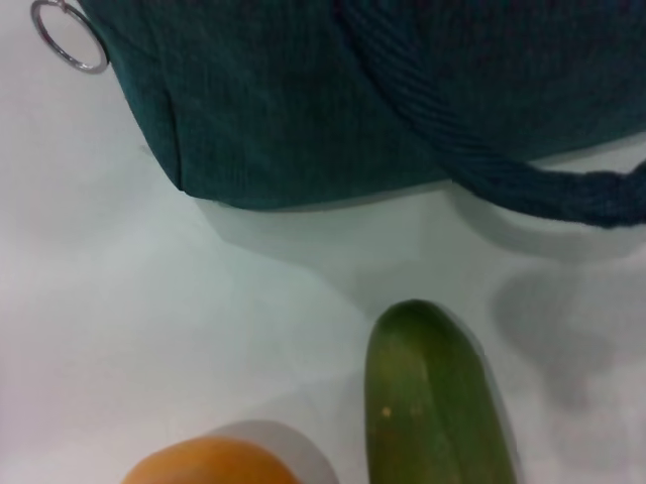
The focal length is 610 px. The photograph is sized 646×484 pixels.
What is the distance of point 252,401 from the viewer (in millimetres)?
237

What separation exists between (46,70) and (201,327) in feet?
0.473

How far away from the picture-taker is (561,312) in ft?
0.730

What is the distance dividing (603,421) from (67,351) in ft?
0.684

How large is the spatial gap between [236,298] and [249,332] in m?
0.015

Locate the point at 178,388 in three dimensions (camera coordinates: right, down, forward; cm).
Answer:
(-6.0, 5.7, 24.3)

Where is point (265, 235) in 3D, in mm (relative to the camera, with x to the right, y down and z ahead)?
(-26, -4, 248)

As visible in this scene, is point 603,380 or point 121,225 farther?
point 121,225

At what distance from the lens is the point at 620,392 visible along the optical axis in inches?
8.44

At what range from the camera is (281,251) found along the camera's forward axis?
0.807ft

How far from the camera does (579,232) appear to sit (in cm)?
22.8

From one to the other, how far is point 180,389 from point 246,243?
0.209 feet

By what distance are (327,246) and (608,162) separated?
10.9 cm

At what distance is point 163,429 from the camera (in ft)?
0.788

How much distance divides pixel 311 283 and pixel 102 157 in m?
0.111

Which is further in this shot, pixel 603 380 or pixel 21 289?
pixel 21 289

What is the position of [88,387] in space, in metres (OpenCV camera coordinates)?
(-0.097, 0.058, 0.249)

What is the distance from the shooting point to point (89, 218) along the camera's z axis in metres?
0.266

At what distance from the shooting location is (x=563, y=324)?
0.727 ft

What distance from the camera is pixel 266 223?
9.82 inches
